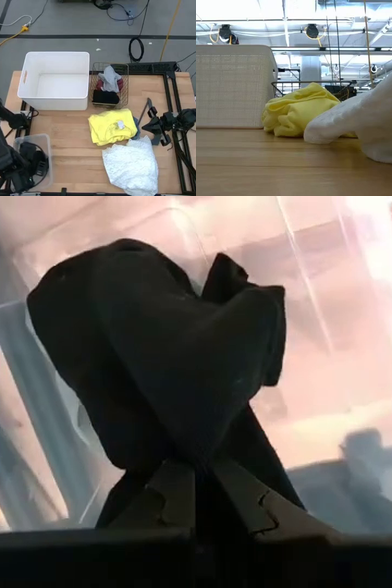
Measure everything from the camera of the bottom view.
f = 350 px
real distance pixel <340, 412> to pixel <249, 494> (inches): 10.2
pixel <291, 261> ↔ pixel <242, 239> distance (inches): 1.6
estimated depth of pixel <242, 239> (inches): 10.4
